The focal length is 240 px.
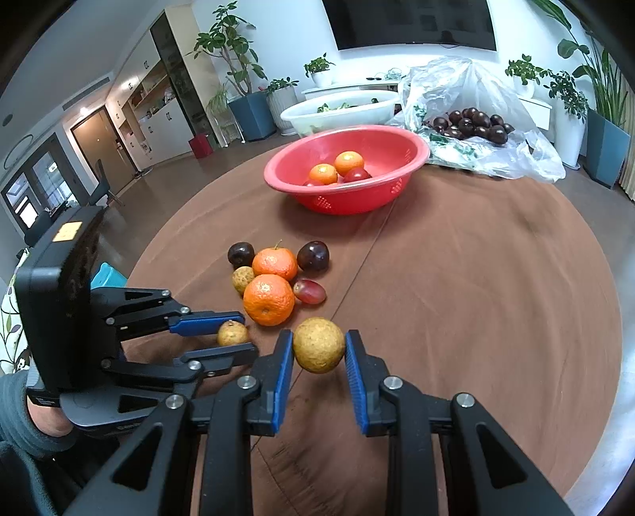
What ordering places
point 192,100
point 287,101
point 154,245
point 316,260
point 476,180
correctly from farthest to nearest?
point 192,100 → point 287,101 → point 154,245 → point 476,180 → point 316,260

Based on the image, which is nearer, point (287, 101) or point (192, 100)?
point (287, 101)

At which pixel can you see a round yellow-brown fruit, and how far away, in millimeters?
(318, 345), 108 millimeters

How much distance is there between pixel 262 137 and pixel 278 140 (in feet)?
0.929

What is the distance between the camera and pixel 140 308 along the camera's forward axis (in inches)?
6.15

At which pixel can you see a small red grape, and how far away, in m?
(310,292), 0.183 m

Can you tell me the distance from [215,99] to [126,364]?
3.025 metres

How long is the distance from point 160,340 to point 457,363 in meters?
0.269

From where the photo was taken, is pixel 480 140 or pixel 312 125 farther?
pixel 312 125

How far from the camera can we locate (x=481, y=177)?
259mm

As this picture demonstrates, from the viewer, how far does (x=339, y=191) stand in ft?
0.641

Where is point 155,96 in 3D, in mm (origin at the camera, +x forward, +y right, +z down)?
(2422, -2615, -2881)

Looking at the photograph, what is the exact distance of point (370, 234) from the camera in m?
0.233

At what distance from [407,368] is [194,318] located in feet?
0.507

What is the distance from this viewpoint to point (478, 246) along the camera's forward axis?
191 millimetres

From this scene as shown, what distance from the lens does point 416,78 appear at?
0.861ft

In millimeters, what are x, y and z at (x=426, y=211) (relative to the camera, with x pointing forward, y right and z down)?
(238, 116, -70)

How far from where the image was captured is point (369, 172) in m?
0.311

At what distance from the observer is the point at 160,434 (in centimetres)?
5.1
